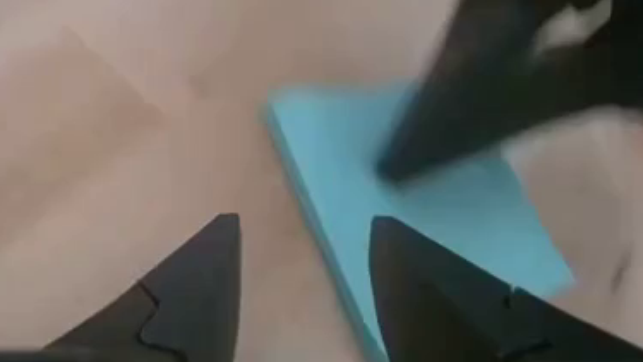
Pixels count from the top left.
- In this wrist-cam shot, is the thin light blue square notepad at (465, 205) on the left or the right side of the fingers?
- Right
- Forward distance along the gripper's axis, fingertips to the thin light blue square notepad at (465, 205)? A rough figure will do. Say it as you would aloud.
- Fifty-nine millimetres
